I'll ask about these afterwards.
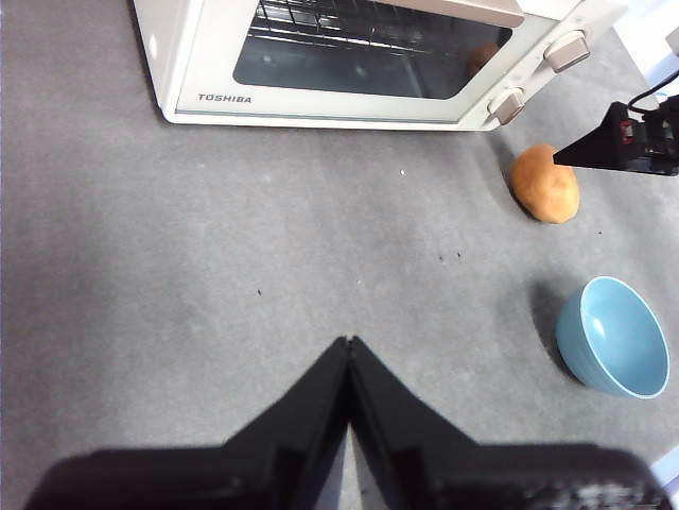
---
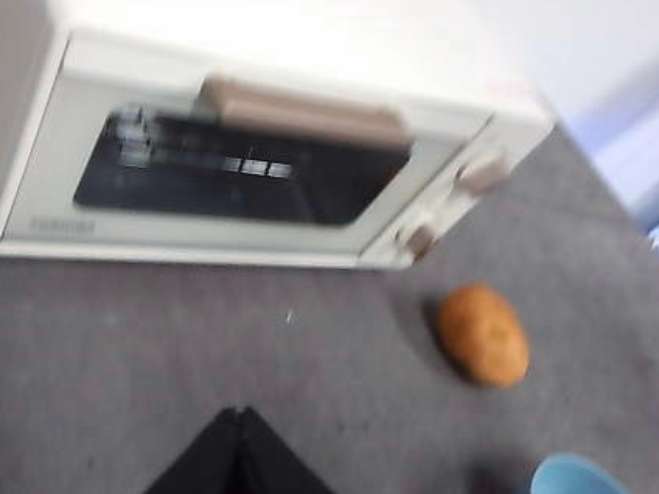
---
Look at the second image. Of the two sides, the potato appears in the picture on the right.
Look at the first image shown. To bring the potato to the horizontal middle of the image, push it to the left.
